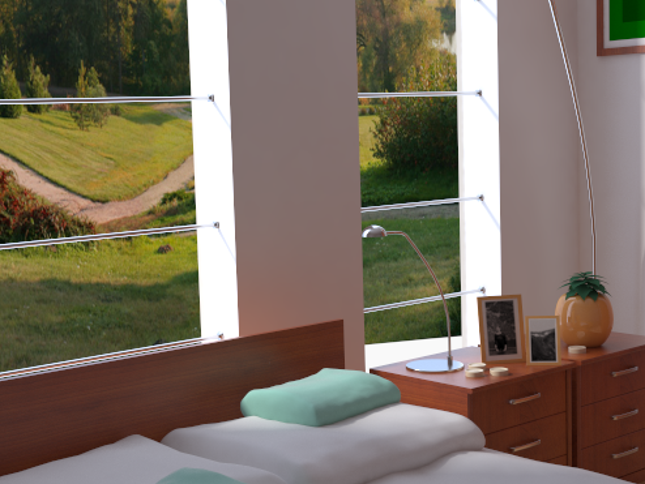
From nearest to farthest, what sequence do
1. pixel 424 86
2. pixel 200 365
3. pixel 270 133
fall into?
pixel 200 365 → pixel 270 133 → pixel 424 86

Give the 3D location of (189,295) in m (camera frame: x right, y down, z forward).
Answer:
(-0.65, 0.26, 5.63)

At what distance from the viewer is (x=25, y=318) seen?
5.19 metres

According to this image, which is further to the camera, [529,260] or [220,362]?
[529,260]

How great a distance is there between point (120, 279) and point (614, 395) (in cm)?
269

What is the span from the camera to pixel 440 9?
6.04 meters

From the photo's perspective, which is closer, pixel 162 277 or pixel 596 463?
pixel 596 463

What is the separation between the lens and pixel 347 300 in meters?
3.69

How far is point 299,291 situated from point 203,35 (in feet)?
2.71

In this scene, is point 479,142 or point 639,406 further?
point 479,142

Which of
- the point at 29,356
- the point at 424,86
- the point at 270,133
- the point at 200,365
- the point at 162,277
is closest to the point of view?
the point at 200,365

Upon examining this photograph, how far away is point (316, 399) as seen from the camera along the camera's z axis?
9.29 feet

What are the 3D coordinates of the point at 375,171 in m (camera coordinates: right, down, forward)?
(0.27, -0.36, 6.00)

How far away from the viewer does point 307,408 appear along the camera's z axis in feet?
9.16

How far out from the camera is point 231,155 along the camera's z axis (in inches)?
132

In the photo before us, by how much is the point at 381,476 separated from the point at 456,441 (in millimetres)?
249

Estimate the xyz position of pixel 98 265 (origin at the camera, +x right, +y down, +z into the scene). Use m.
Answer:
(-1.05, 0.11, 5.38)

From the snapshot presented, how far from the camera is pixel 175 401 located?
2.95 m

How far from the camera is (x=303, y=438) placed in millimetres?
2664

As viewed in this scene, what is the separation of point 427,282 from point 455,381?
3.06m

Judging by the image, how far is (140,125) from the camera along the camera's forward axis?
544 cm

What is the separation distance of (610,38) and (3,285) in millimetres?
2773

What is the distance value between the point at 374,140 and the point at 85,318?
1.75 metres
